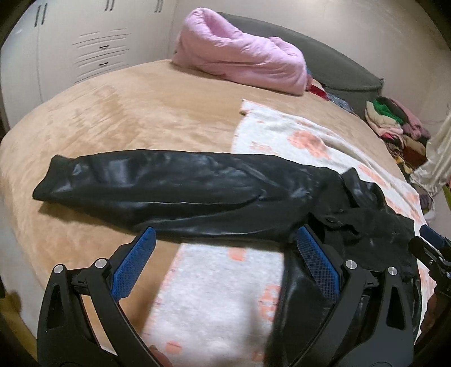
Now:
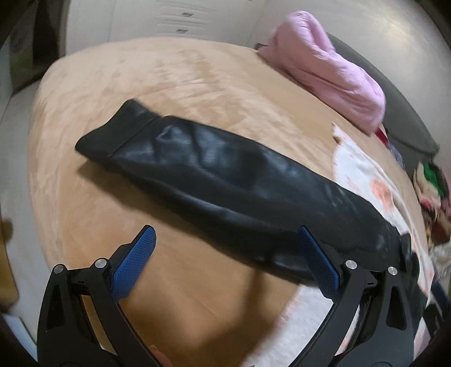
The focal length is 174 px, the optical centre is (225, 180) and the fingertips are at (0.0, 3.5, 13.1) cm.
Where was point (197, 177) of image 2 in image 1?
[96, 189]
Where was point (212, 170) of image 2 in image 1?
[105, 182]
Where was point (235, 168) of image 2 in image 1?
[121, 175]
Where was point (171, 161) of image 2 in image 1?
[80, 185]
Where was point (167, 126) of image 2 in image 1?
[77, 164]
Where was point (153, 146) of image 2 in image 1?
[69, 180]
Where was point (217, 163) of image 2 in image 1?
[109, 175]
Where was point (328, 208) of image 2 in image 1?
[216, 177]
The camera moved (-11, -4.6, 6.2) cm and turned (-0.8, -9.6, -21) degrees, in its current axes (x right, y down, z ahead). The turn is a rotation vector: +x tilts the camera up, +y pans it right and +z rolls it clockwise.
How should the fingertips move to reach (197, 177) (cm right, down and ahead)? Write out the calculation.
Same point in image 1: (96, 189)
Lens distortion: too large to triangulate
Depth ≈ 14.4 cm
Right of the camera = (x - centre x) · depth / focal length = (197 - 225) · 14.4 / 174 = -2.3 cm
Down from the camera = (y - centre y) · depth / focal length = (177 - 180) · 14.4 / 174 = -0.2 cm
Offset = (right, down, depth) - fingertips = (-2.3, -0.2, 14.4) - (0.0, 3.5, 13.1) = (-2.3, -3.7, 1.3) cm
Between the fingers? no
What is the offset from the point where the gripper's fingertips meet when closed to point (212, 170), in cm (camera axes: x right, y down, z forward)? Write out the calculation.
Same point in image 1: (105, 182)
Lens distortion: too large to triangulate
Depth ≈ 15.9 cm
Right of the camera = (x - centre x) · depth / focal length = (212 - 225) · 15.9 / 174 = -1.2 cm
Down from the camera = (y - centre y) · depth / focal length = (170 - 180) · 15.9 / 174 = -0.9 cm
Offset = (right, down, depth) - fingertips = (-1.2, -0.9, 15.9) - (0.0, 3.5, 13.1) = (-1.2, -4.4, 2.8) cm
Between the fingers? no
